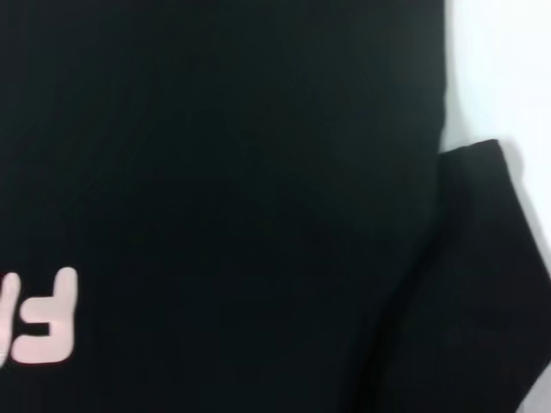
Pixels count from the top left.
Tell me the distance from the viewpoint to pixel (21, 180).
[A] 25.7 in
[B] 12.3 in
B
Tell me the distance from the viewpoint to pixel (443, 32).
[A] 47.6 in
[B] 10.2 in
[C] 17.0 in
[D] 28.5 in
B
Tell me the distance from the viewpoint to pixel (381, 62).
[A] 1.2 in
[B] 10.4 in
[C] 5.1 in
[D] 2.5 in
B
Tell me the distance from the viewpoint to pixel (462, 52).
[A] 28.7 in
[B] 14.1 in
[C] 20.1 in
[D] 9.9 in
D
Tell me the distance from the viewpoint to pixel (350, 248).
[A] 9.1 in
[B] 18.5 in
A
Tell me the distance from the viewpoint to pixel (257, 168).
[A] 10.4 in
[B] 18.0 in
A
